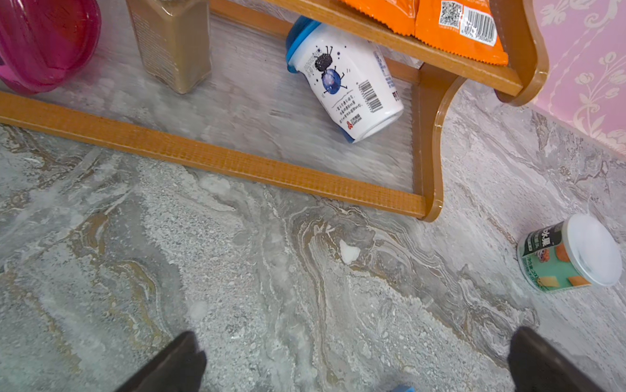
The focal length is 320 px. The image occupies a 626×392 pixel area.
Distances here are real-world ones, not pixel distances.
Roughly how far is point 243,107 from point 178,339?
0.254 metres

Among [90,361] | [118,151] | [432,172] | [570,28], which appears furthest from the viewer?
[570,28]

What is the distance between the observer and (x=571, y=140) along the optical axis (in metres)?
0.457

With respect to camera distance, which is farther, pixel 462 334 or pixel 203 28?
pixel 462 334

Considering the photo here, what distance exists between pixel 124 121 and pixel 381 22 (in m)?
0.227

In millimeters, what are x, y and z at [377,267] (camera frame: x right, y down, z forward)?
(61, 61, 299)

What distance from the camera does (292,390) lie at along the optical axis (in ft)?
0.817

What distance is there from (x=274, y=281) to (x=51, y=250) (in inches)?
5.87

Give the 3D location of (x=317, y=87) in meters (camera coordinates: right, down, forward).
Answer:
(0.005, -0.097, 0.297)

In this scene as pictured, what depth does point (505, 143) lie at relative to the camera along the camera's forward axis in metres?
0.411

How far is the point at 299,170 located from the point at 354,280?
0.104 m

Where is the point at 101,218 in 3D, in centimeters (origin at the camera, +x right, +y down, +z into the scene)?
(-15.0, 1.3, 25.8)

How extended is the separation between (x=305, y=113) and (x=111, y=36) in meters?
0.186

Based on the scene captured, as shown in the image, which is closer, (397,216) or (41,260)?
(41,260)

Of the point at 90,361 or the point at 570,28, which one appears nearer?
the point at 90,361

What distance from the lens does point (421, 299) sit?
11.74 inches

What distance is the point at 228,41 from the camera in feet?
1.120

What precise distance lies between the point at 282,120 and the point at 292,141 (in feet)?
0.081

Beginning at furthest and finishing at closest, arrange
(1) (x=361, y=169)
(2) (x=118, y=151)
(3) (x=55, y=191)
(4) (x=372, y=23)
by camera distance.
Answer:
(1) (x=361, y=169) > (2) (x=118, y=151) > (3) (x=55, y=191) > (4) (x=372, y=23)

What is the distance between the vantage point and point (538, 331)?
31.9 cm

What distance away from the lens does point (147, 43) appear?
258 millimetres

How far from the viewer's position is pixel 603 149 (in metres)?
0.475

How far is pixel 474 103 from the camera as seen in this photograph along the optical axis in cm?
42.4
